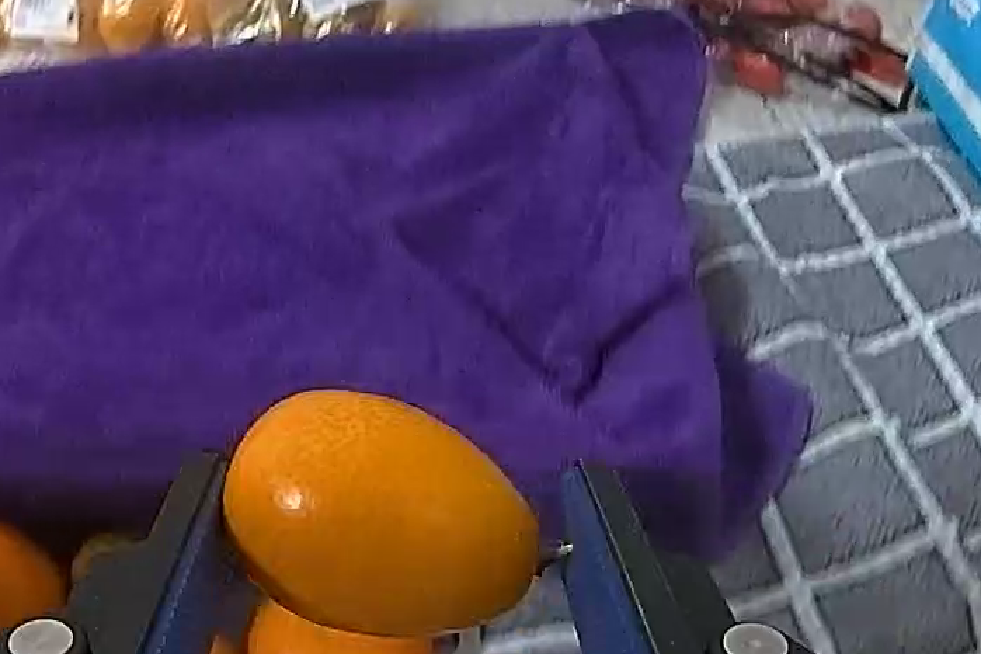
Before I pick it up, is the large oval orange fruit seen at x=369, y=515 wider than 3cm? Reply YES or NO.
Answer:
YES.
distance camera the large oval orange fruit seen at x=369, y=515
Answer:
~10.1cm.
